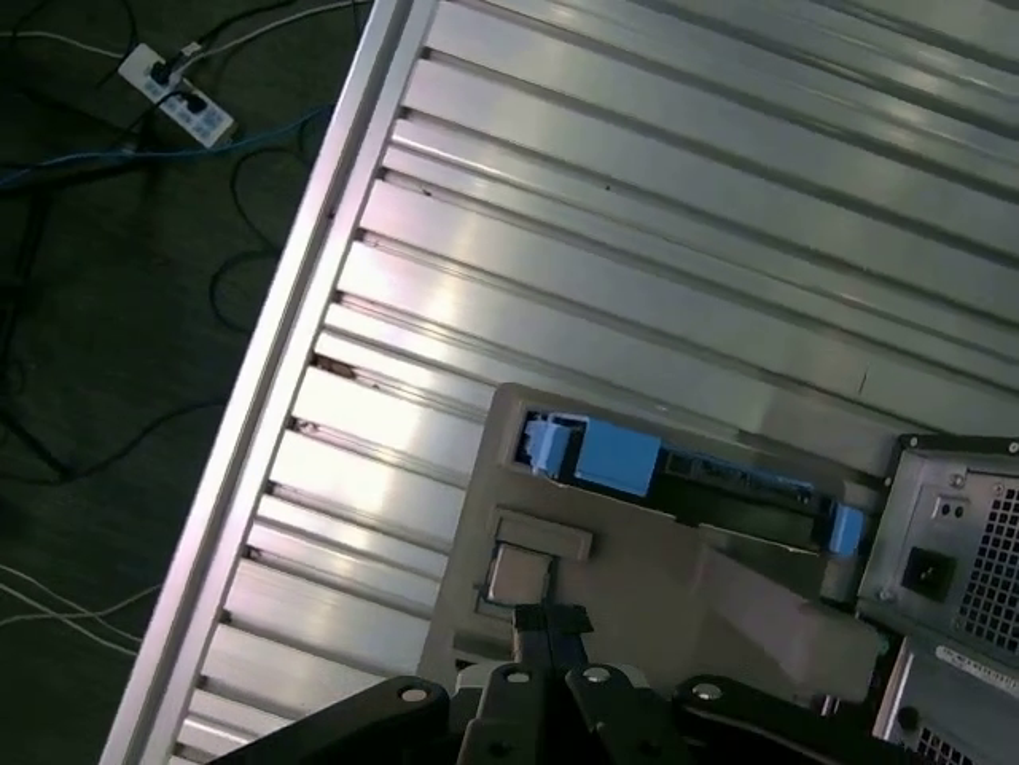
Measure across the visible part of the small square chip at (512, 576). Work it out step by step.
Physical size ≈ 3.3 cm
Edge pixels: (491, 573), (548, 581)
Size in pixels = √((548 - 491)² + (581 - 573)²) = 58 px
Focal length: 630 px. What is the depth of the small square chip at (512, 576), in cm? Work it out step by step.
Distance from the camera = focal length × physical size / size in pixels = 630 × 3.3 / 58 = 35.8 cm
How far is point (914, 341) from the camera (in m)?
0.39
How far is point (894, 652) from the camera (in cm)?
32.5
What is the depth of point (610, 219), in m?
0.39
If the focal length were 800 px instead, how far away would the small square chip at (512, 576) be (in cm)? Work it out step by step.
Distance from the camera = focal length × physical size / size in pixels = 800 × 3.3 / 58 = 45.5 cm
